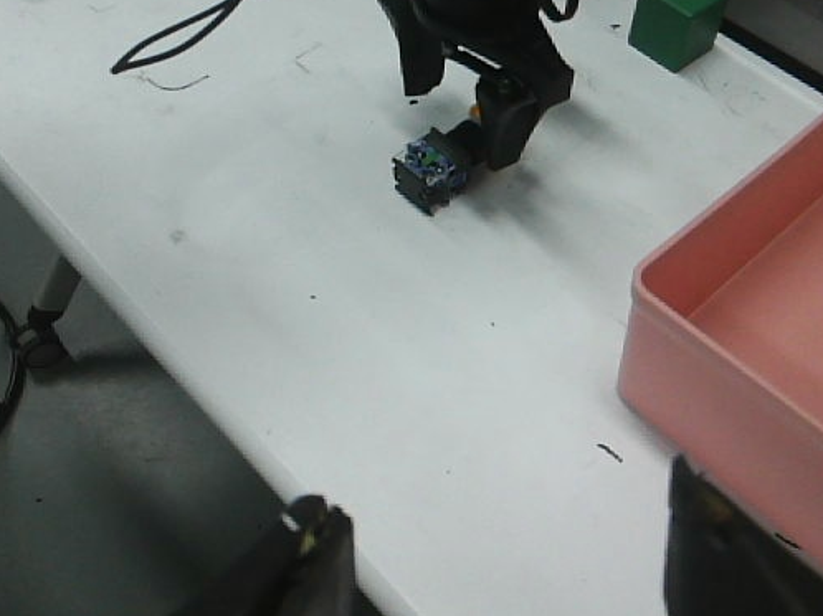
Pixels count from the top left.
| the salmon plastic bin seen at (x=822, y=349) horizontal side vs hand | right |
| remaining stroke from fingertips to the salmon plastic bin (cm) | 35.0 |
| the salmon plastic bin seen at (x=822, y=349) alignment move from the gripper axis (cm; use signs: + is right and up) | 19.1, -11.1 |
